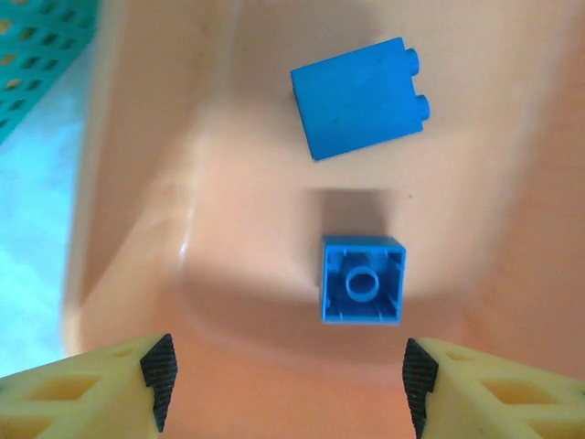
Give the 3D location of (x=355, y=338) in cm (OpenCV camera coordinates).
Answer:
(3.3, 5.6, 17.3)

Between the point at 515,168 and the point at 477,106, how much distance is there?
31mm

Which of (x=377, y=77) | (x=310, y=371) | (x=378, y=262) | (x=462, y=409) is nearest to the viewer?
(x=462, y=409)

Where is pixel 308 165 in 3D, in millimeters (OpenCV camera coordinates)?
(10, -25, 158)

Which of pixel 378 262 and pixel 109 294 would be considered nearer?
pixel 109 294

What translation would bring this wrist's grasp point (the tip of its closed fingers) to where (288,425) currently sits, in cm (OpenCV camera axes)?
(0.0, 4.4, 4.4)

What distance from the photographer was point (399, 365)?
0.173m

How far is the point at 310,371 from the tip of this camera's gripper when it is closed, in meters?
0.081

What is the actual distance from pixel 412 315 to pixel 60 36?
18.3 cm

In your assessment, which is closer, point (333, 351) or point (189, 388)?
point (189, 388)

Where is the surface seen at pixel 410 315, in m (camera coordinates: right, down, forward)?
(0.059, 0.044, 0.170)

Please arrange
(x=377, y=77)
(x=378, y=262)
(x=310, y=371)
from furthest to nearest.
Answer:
1. (x=310, y=371)
2. (x=378, y=262)
3. (x=377, y=77)

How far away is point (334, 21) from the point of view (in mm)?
146

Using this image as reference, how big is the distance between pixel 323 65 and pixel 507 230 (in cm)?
10.6

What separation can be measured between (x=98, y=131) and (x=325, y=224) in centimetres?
9.9

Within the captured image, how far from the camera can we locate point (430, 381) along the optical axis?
7.9 cm

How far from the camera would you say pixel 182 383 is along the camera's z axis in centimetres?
13.7

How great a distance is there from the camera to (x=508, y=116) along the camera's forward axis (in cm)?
15.0

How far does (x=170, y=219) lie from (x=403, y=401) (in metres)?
0.132

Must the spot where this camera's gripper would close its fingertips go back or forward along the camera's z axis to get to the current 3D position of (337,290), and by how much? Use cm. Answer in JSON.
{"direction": "forward", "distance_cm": 5.4}

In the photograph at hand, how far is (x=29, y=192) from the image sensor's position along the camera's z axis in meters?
0.166

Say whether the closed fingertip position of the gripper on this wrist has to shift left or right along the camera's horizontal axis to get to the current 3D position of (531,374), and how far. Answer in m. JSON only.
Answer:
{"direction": "right", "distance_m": 0.047}

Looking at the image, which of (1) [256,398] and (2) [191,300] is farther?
(2) [191,300]

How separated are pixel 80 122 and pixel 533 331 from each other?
203 mm

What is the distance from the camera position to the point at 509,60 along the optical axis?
14.6cm

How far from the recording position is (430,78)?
0.149 m

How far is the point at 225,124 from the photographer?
0.154 meters
